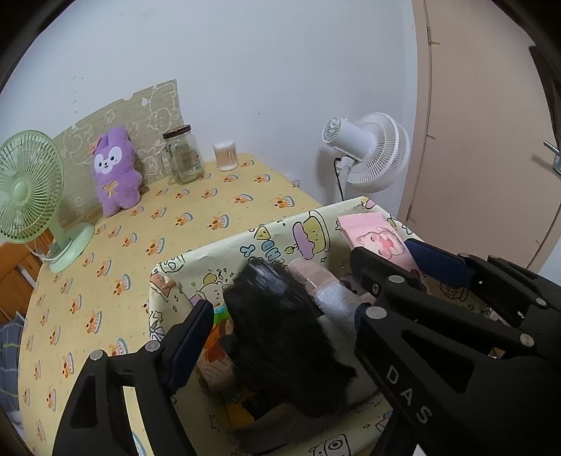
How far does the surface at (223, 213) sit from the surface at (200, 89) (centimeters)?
40.0
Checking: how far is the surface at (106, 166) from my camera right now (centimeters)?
36.8
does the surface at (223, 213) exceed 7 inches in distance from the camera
Yes.
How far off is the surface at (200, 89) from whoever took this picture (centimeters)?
44.8
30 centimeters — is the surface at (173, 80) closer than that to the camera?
No.
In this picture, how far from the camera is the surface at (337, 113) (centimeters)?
68.2
